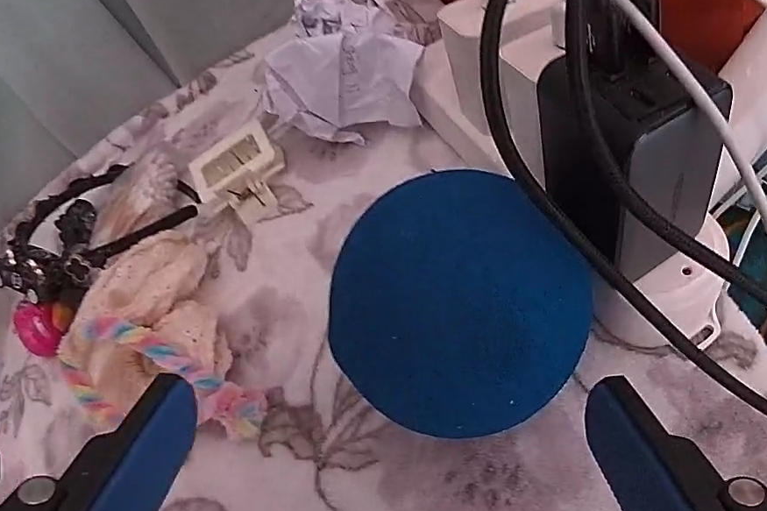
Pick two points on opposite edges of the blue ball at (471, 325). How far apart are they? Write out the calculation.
Actual size ≈ 8.2 cm
Edges: (367, 208), (544, 407)
Size in pixels = √((544 - 367)² + (407 - 208)²) = 266 px
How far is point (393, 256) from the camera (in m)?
0.154
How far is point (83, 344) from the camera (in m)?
0.223
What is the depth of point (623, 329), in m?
0.172
